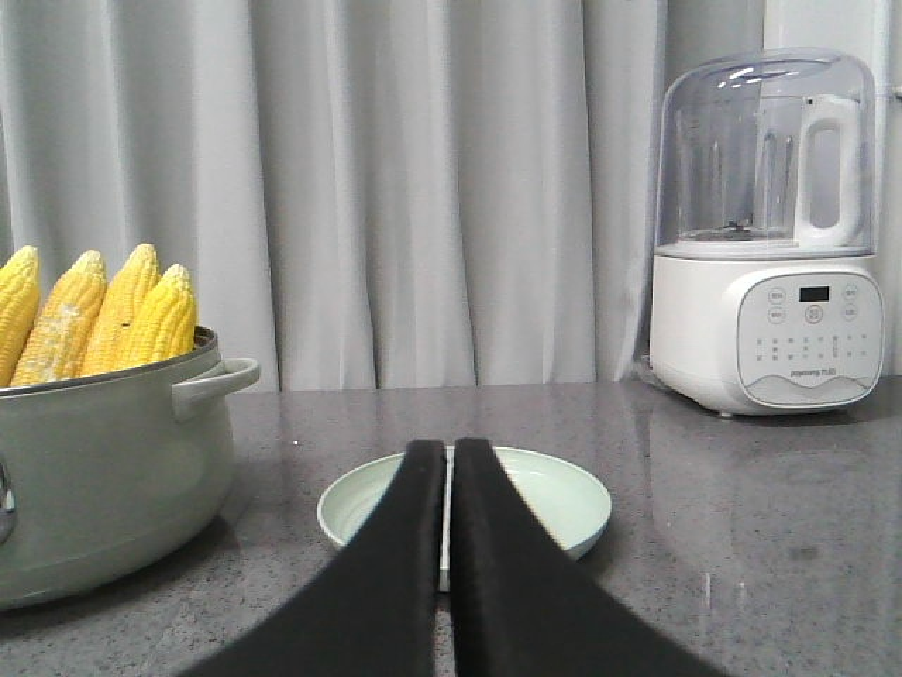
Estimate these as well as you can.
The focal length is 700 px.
Prompt: In this image, is the pot less than 80 centimetres from the tips of the fingers?
Response: Yep

